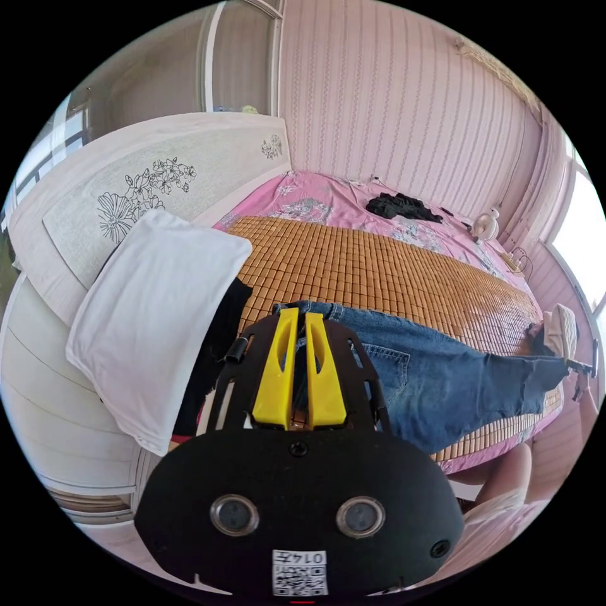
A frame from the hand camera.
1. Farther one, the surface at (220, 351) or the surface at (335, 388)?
the surface at (220, 351)
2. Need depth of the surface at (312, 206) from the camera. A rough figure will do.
approximately 97 centimetres
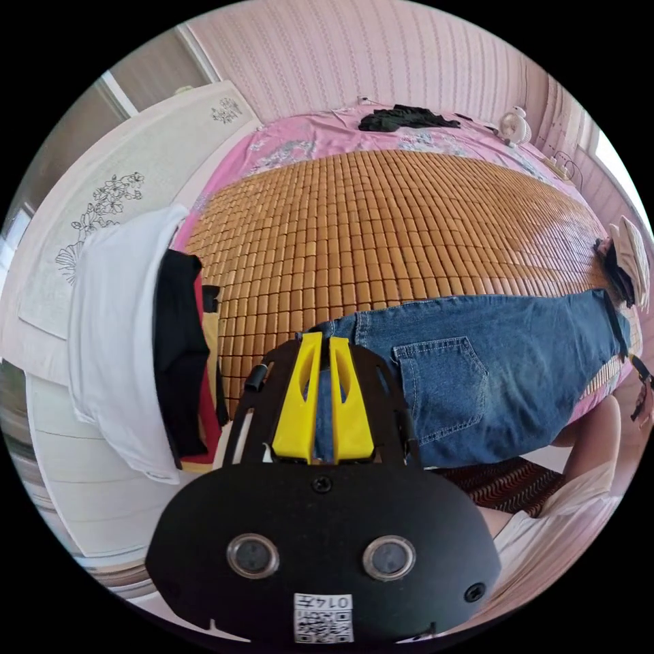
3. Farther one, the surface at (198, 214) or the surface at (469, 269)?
the surface at (198, 214)
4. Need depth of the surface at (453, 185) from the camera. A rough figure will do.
approximately 40 centimetres
